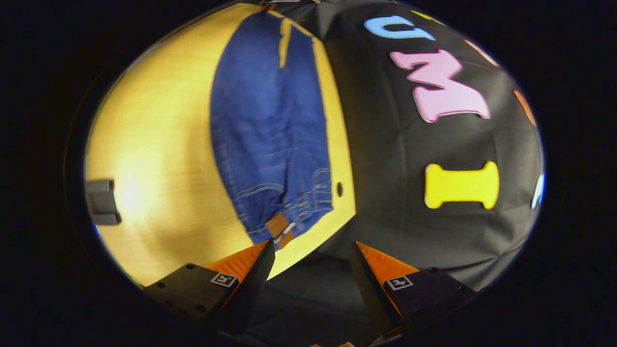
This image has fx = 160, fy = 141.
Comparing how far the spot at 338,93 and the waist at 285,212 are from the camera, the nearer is the waist at 285,212.
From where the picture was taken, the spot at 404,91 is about 394 mm away.
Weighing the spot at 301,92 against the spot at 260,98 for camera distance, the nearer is the spot at 260,98.
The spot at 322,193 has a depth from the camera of 432 mm.
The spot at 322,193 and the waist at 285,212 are 161 mm apart.
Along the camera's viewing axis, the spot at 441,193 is 389 mm out.
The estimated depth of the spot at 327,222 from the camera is 484 mm.
